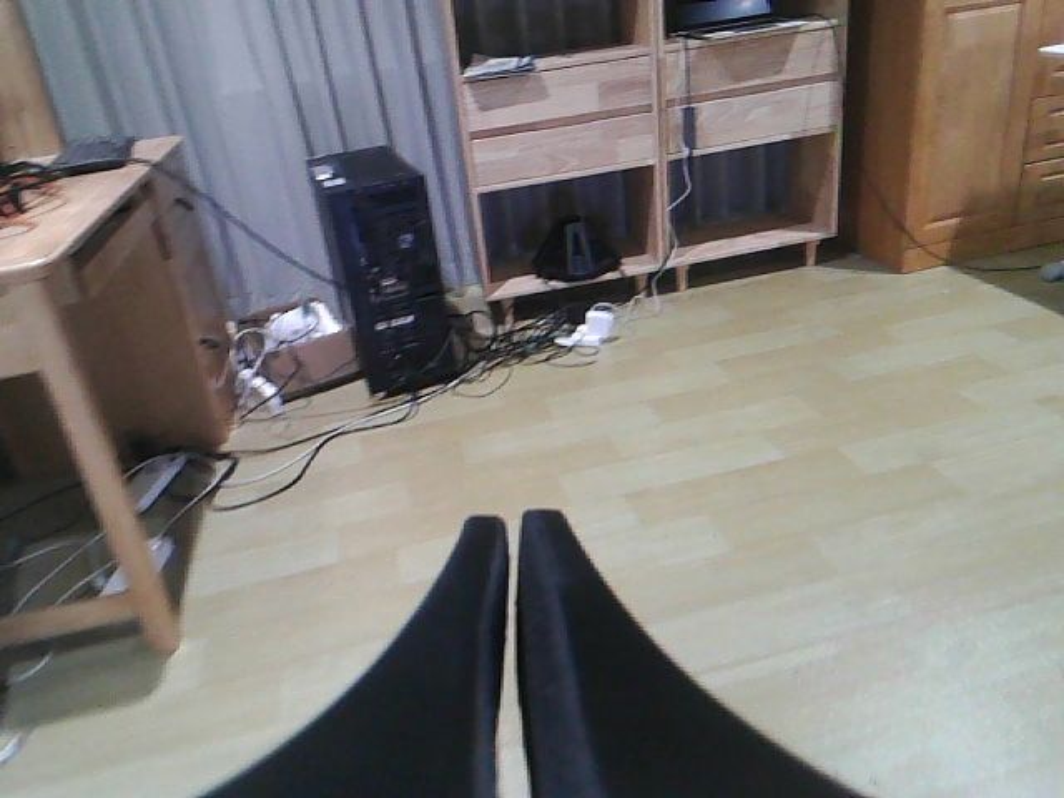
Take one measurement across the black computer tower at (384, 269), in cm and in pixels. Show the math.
Physical size ≈ 26.0 cm
Opposite edges: (338, 280), (437, 257)
Size in pixels = √((437 − 338)² + (280 − 257)²) = 102 px
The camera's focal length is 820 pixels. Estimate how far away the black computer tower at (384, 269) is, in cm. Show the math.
Depth = focal length × physical size ÷ size in pixels = 820 × 26.0 ÷ 102 = 209.0 cm
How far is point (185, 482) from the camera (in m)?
1.972
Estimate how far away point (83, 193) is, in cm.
159.0
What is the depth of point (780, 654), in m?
1.287
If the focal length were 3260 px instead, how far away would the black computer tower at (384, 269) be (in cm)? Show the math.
Depth = focal length × physical size ÷ size in pixels = 3260 × 26.0 ÷ 102 = 831.0 cm
